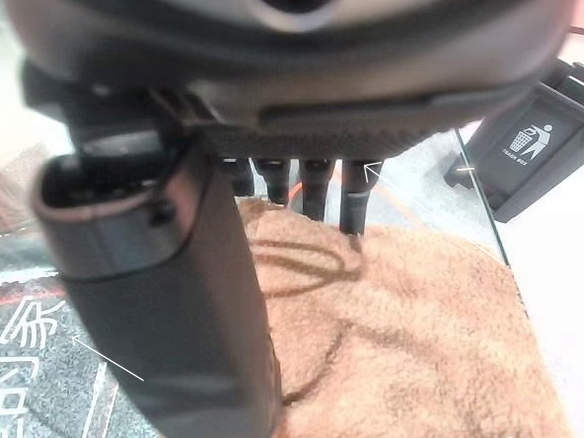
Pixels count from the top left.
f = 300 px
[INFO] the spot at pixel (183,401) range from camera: 7 cm
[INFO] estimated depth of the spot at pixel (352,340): 16 cm
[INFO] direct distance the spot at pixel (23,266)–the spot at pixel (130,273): 18 cm
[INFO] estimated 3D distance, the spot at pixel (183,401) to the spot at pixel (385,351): 12 cm
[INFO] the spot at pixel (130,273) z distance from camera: 5 cm
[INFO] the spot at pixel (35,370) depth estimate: 14 cm
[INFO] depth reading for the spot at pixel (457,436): 14 cm
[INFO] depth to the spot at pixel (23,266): 17 cm
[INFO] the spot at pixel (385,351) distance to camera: 15 cm
